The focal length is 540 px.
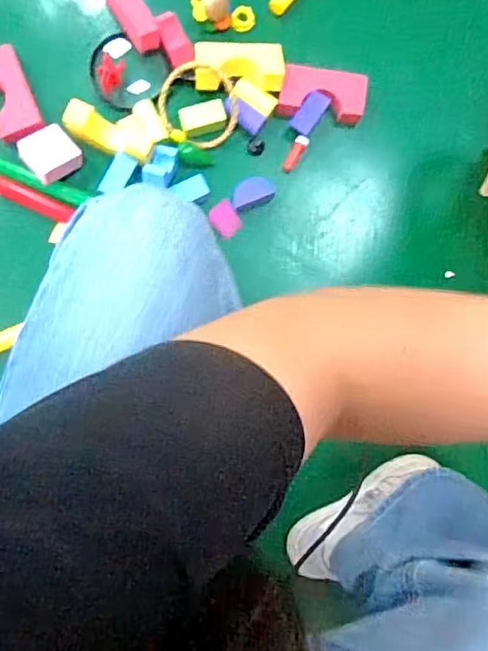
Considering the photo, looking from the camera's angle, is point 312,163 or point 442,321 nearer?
point 442,321

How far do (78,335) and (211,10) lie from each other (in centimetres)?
75.2

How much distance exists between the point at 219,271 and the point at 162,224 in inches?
2.34

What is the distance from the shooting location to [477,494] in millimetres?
629

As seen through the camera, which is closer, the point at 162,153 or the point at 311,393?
the point at 311,393

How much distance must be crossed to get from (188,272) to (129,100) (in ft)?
2.132

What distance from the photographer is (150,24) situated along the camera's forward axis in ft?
2.888

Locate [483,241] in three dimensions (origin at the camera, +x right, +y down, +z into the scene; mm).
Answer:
(411, -146, 957)

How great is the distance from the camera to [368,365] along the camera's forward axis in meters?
0.229

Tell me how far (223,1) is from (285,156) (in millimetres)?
276

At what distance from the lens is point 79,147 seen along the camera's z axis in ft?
2.827

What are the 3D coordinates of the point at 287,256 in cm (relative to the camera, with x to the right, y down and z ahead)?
(7.2, -11.8, 92.0)

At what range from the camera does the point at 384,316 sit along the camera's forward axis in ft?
0.767

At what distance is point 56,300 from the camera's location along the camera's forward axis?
38.1cm

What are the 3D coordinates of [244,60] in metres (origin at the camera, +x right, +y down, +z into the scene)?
(0.000, -0.431, 0.875)

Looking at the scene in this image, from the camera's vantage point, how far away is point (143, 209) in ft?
1.295

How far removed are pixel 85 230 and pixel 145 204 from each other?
49mm

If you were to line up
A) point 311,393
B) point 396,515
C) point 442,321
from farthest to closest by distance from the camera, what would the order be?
1. point 396,515
2. point 442,321
3. point 311,393

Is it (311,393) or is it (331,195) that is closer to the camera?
(311,393)

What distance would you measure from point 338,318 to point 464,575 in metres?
0.286

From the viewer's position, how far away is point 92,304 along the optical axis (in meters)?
0.375

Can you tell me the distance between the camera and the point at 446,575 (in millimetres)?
420

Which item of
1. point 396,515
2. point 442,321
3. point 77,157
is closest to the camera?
point 442,321
